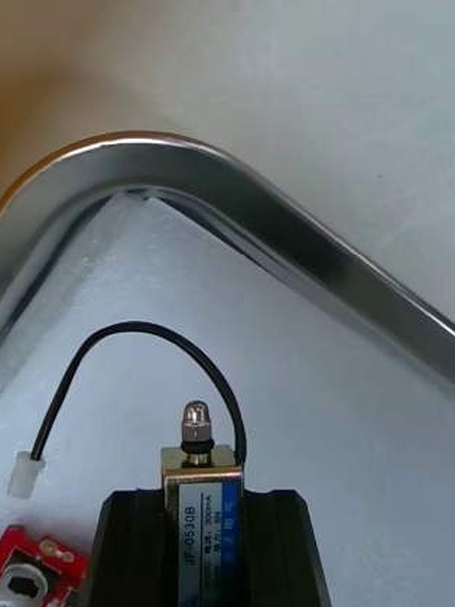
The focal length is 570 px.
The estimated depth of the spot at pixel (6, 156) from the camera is 14.6 cm.
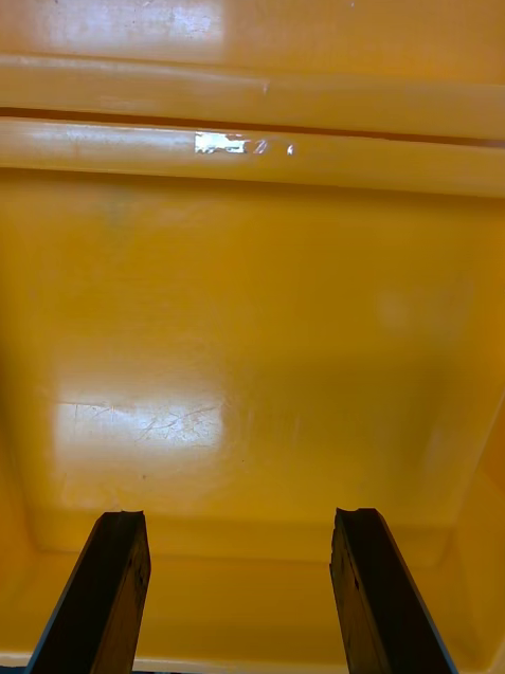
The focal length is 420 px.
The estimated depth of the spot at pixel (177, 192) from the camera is 19.6 cm.
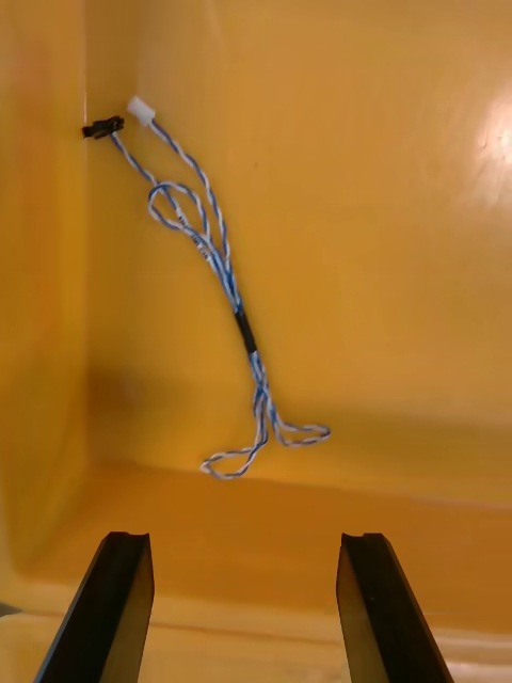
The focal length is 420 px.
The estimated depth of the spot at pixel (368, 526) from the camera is 19.6 cm.
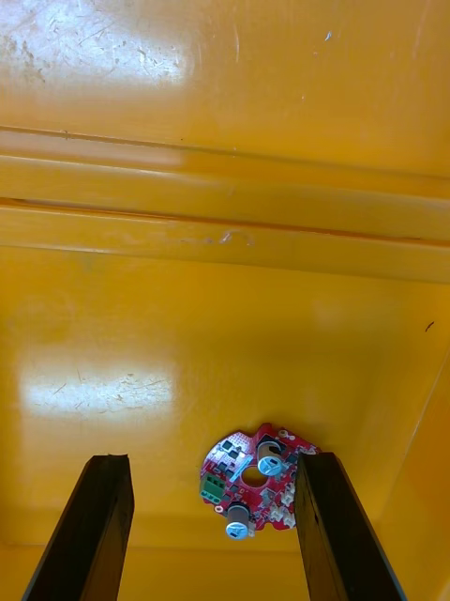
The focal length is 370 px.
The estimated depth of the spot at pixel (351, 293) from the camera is 21.4 cm.
